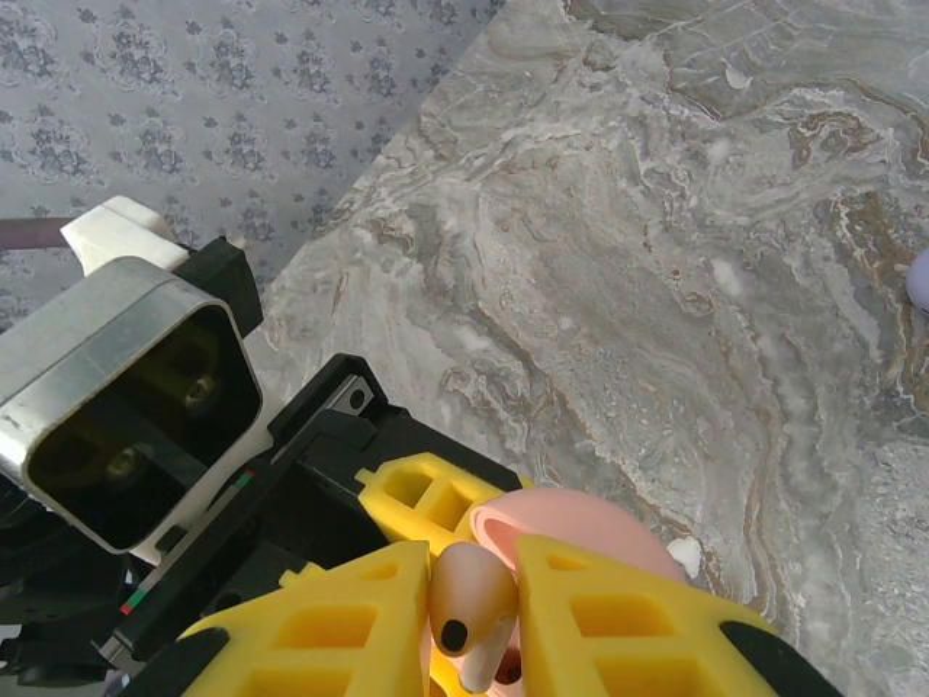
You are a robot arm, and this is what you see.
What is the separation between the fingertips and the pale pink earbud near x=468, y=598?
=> Distance is 1.0 centimeters.
